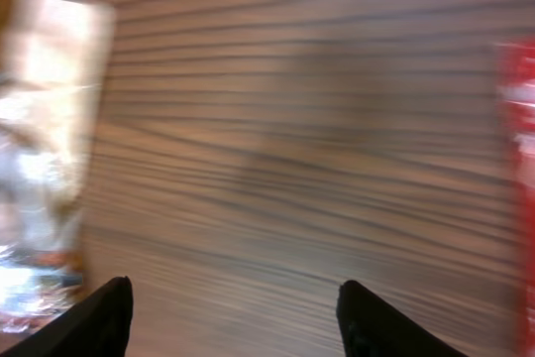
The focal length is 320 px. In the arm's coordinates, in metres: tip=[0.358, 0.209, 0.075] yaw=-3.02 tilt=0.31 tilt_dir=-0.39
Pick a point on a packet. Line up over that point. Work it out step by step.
Packet: pixel (15, 51)
Spot straight below the gripper: (280, 201)
Offset right in the picture ≈ -0.147 m
Offset up in the picture ≈ 0.077 m
Picture right, in the arm's axes = (cos(yaw), sin(yaw)) = (cos(-3.02), sin(-3.02)) = (-0.993, -0.121)
Picture up, in the arm's axes = (-sin(yaw), cos(yaw)) = (0.121, -0.993)
Move = offset right × picture right + offset up × picture up = -0.147 × (-0.993, -0.121) + 0.077 × (0.121, -0.993) = (0.155, -0.059) m
Target = tip + move = (0.358, 0.209) + (0.155, -0.059) = (0.513, 0.150) m
Length of the move = √(0.155² + (-0.059)²) = 0.166 m
Lined up already (within 0.02 m)? 0.166 ≥ 0.02, so no
